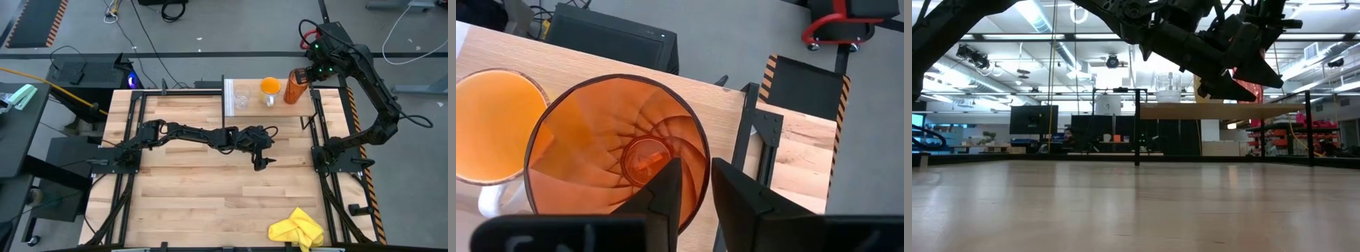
> What's the left-right separation from the fingertips to the mug seen at 491,126?
a. right 15.1 cm
b. left 15.1 cm
b
> What distance along the pointing axis separates the jaws from the mug seen at 491,126?
a. 13.1 cm
b. 6.3 cm
b
